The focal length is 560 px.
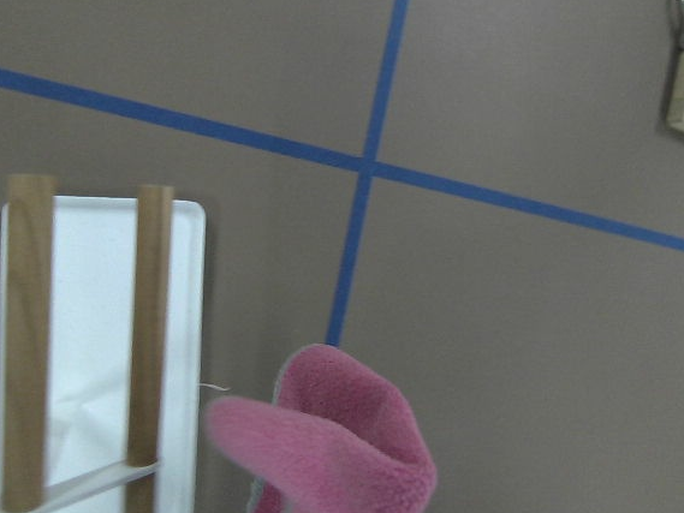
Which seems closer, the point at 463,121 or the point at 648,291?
the point at 463,121

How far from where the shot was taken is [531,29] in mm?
401

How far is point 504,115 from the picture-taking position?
0.398 m

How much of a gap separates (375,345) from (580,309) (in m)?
0.168

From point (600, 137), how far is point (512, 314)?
5.95 inches

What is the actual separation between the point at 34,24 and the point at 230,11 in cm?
10.8

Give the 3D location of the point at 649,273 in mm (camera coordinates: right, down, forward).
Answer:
(245, 13, 446)

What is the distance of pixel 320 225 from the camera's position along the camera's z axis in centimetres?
36.1

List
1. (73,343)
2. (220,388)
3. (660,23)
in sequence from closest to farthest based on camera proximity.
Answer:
1. (73,343)
2. (220,388)
3. (660,23)

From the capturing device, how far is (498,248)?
40.3cm

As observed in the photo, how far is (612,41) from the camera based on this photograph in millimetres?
423

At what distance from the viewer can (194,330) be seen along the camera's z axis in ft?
1.112

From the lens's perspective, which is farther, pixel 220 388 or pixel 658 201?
pixel 658 201

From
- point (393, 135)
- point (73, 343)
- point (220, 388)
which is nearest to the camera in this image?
point (73, 343)

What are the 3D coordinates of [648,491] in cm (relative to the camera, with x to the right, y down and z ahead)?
(25.2, 19.4, 45.9)

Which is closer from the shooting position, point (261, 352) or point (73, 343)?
point (73, 343)

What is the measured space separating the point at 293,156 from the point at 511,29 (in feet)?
0.604

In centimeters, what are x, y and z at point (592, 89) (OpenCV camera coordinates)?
(18.7, -12.5, 42.0)

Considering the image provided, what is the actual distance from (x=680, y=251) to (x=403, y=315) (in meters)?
0.249

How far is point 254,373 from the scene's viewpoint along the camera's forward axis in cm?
35.3

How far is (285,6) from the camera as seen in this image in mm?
347

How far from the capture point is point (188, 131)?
0.333 metres

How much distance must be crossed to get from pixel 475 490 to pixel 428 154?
0.806 ft
